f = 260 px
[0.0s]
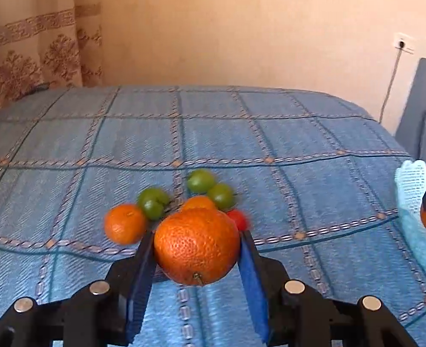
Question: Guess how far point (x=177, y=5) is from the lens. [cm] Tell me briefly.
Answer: 91.5 centimeters, roughly.

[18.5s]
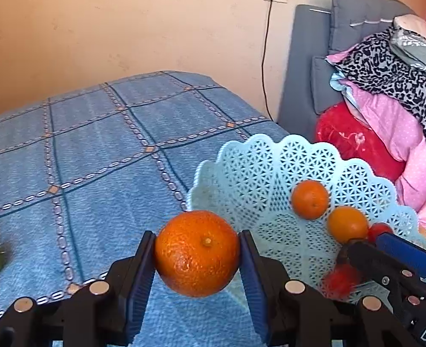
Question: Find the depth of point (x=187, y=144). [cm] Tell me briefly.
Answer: It's 33.1 centimeters away.

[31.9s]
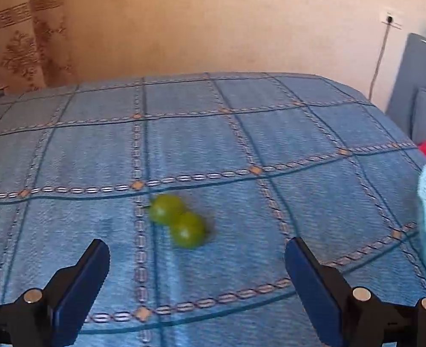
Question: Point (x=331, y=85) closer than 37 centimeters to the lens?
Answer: nope

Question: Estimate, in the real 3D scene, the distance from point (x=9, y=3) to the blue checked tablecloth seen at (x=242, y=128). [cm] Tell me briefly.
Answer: roughly 65.2 centimeters

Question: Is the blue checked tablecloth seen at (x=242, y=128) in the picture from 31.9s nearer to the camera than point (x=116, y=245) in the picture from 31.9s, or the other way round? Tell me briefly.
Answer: Point (x=116, y=245) in the picture from 31.9s sits closer.

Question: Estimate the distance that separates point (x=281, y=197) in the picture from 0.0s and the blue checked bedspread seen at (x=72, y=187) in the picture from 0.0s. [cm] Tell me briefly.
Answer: Somewhere around 24.7 centimeters.

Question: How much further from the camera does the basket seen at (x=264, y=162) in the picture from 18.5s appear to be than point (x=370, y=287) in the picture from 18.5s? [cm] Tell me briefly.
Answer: Around 8.4 centimeters, I think.

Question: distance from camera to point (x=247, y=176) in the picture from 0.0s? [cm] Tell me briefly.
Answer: Roughly 32.9 centimeters from the viewpoint.

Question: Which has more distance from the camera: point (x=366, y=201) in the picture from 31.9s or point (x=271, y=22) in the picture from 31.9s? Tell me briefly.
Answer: Point (x=271, y=22) in the picture from 31.9s is farther.

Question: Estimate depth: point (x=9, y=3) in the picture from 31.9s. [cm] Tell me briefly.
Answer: About 39.4 centimeters.

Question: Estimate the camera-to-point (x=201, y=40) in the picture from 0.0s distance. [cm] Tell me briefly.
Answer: 102.2 centimeters from the camera.

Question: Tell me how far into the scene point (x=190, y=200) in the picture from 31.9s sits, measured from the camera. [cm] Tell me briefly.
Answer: The camera is 24.9 centimeters from point (x=190, y=200) in the picture from 31.9s.

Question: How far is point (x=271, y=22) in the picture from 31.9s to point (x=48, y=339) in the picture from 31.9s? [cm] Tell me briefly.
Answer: Close to 116.5 centimeters.

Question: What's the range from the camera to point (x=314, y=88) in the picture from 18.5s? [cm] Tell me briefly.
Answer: Roughly 133.1 centimeters.

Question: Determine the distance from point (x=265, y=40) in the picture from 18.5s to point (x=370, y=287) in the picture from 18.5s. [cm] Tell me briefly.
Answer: roughly 137.5 centimeters

